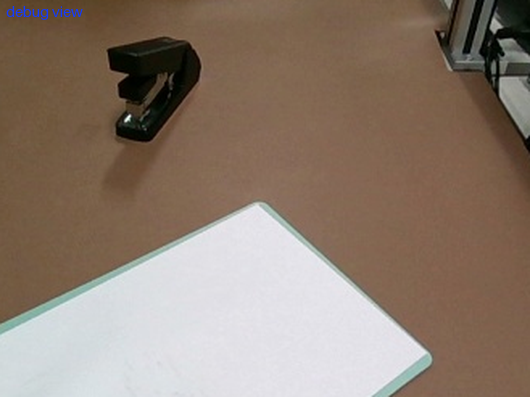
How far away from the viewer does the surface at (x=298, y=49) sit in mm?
roughly 799 mm
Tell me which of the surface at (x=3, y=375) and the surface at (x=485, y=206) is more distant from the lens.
the surface at (x=485, y=206)
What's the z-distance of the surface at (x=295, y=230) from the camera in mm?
roughly 557 mm
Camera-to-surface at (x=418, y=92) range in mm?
roughly 735 mm
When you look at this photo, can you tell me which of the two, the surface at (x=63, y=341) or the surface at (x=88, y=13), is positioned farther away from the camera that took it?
the surface at (x=88, y=13)
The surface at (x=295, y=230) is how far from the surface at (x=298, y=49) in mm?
roughly 323 mm
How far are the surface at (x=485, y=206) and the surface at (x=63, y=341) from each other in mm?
roughly 394 mm
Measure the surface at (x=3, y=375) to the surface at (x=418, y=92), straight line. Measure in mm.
roughly 527 mm
